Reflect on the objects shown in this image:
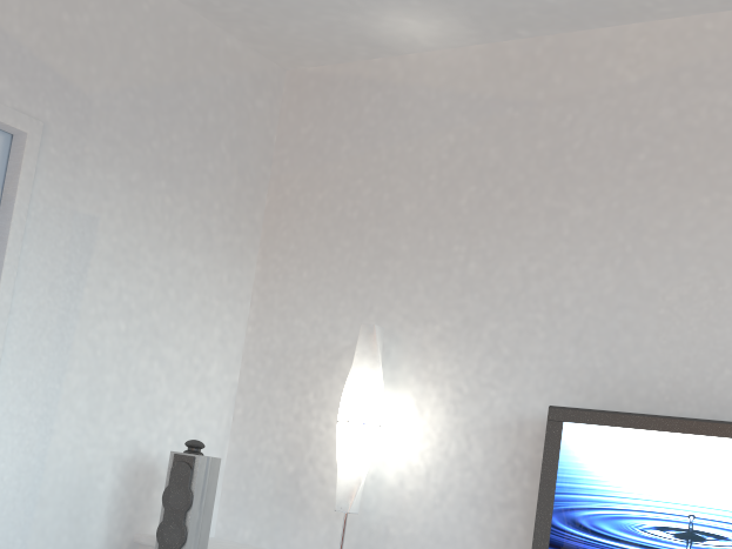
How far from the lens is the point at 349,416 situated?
5.14m

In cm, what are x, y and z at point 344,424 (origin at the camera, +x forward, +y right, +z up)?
(513, -10, -75)

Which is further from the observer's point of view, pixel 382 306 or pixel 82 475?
pixel 382 306

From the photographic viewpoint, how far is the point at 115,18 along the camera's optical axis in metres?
5.31

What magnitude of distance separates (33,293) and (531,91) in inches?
107

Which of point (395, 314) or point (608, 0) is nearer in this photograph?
point (608, 0)

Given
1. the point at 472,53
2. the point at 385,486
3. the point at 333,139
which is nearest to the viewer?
the point at 385,486

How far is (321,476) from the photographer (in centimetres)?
564

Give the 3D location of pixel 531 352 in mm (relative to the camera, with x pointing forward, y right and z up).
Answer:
(5149, 812, -383)

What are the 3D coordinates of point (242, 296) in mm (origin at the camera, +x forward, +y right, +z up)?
(6143, -731, -133)

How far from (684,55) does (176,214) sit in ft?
8.84

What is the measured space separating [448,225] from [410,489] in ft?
4.61

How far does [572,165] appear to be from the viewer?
17.3ft

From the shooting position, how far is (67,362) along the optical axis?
5043 millimetres

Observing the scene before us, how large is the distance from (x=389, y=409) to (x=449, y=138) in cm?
150

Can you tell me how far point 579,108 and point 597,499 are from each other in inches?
77.3

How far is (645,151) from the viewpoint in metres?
5.08

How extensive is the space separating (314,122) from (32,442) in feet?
8.34

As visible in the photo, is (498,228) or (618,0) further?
(498,228)

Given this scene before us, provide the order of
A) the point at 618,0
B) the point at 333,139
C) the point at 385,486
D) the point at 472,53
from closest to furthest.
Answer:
the point at 618,0 → the point at 385,486 → the point at 472,53 → the point at 333,139

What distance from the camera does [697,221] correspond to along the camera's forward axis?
486 centimetres

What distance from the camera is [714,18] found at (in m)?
5.06

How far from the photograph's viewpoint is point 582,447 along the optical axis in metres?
4.64
